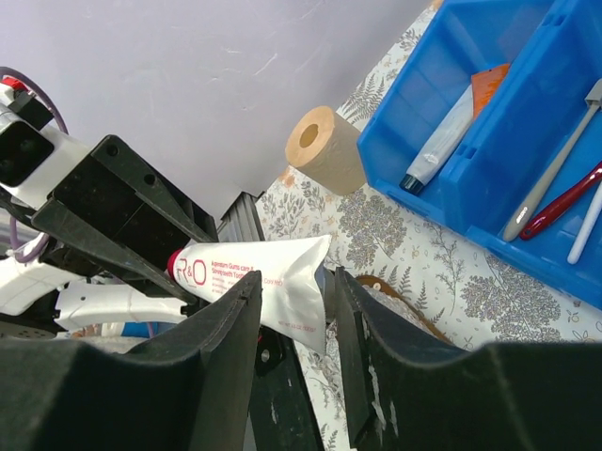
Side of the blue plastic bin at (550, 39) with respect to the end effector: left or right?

right

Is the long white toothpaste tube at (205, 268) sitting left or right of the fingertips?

left

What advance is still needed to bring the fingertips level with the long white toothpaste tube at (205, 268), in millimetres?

40 millimetres

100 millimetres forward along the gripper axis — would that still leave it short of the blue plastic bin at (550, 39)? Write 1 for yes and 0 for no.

1

